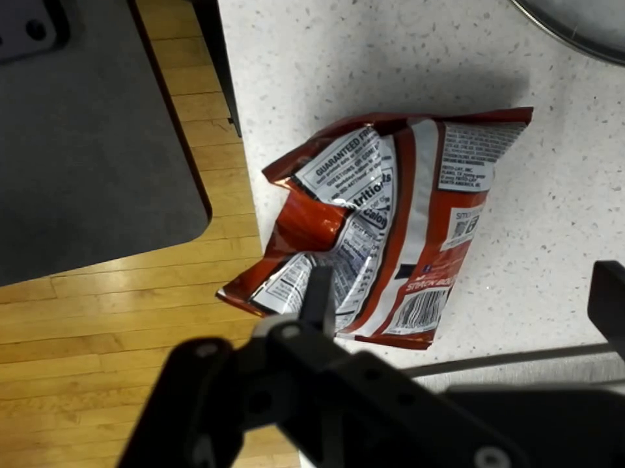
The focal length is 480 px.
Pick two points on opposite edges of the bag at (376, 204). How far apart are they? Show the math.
Actual size: about 10.7 cm
Edge pixels: (276, 160), (469, 246)
Size in pixels = sqrt((469 - 276)^2 + (246 - 160)^2) = 211 px
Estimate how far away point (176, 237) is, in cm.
36.0
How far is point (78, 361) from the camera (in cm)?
130.0
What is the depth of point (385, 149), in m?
0.205
